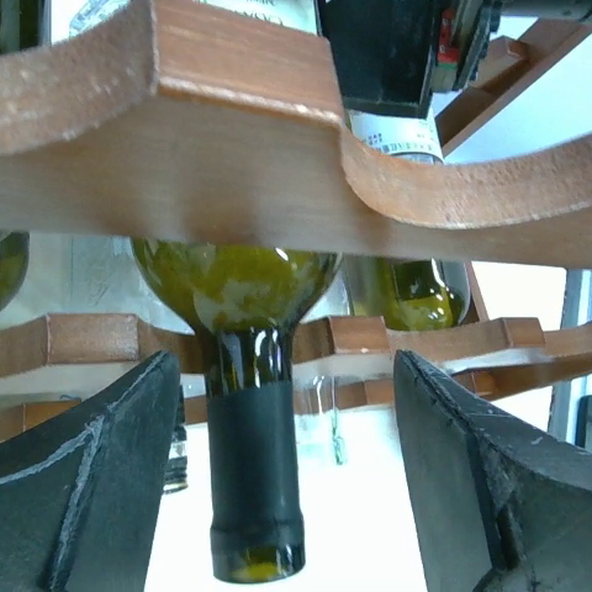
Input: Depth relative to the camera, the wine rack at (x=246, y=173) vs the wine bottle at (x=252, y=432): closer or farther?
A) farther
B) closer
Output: B
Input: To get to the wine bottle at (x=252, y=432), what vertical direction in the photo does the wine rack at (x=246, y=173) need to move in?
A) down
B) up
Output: A
